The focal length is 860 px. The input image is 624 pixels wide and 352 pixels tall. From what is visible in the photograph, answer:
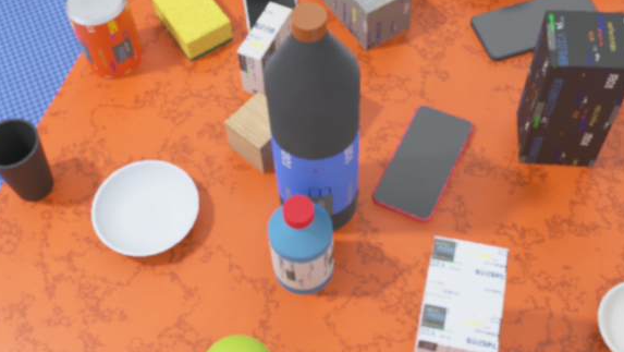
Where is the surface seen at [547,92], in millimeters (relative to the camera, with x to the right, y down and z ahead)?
(233, -84, 876)

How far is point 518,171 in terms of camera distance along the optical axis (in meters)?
0.989

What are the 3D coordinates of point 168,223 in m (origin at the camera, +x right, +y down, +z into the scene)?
(-0.162, 0.054, 0.964)

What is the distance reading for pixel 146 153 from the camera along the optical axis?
101.8cm

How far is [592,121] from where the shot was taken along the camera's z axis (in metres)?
0.912

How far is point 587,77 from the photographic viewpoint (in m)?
0.851

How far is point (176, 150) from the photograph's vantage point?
1018 mm

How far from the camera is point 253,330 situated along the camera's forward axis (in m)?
0.901

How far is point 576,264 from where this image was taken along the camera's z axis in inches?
36.59

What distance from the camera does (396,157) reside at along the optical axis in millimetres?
994
